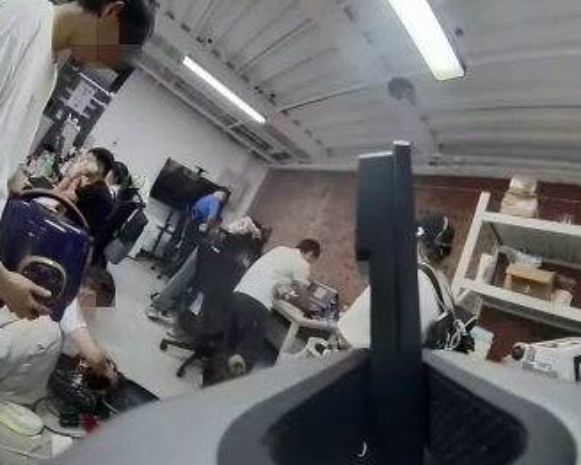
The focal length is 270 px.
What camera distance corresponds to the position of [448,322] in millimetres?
760

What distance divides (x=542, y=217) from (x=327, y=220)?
2.442 metres

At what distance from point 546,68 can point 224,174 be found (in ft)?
15.825

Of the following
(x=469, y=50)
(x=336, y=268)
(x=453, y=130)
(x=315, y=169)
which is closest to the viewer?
(x=469, y=50)

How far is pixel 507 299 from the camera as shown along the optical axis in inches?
39.54

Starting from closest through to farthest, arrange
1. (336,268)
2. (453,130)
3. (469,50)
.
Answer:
(469,50) → (453,130) → (336,268)

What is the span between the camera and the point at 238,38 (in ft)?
8.421

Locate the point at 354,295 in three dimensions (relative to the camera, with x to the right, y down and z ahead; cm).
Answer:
(62.3, 64.8, 264.1)

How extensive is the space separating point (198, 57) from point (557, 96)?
3761mm

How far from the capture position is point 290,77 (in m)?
2.810

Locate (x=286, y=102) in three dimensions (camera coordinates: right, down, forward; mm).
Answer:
(-114, -1702, 3388)

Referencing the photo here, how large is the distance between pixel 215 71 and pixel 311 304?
3.005 meters

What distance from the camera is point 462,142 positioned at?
7.246ft

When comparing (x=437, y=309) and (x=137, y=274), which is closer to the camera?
(x=437, y=309)

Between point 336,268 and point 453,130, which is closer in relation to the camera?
point 453,130

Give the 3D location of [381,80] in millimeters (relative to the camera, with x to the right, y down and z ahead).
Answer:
(661, -1234, 1881)

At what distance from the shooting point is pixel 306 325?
7.127ft

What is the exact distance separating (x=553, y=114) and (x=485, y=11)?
97.5 centimetres

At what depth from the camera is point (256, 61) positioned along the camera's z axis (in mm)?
2822

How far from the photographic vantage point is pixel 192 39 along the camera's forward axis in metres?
2.948

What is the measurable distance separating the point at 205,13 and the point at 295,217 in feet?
9.126

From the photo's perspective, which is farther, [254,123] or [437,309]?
[254,123]

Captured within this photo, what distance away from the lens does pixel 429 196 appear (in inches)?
95.25
